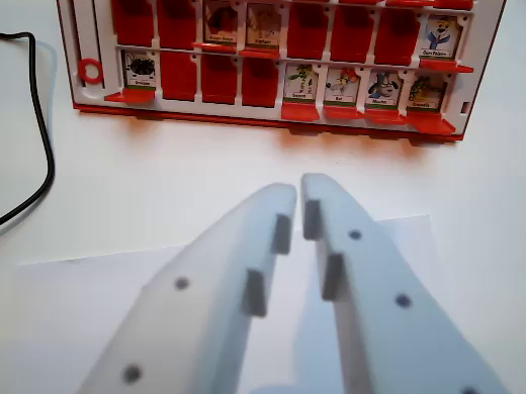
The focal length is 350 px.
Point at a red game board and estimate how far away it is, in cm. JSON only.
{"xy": [78, 18], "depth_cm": 25.5}
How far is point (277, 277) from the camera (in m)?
0.24
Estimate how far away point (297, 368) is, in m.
0.22
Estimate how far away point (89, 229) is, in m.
0.26
